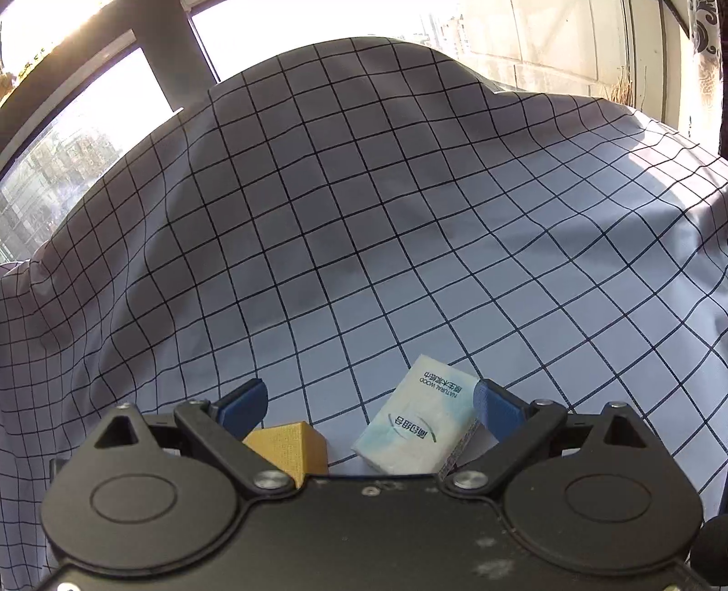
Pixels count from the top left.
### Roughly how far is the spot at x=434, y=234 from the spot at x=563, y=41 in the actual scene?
Roughly 114.6 centimeters.

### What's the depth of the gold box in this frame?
Roughly 18.6 centimeters.

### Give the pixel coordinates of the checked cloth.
x=364, y=226

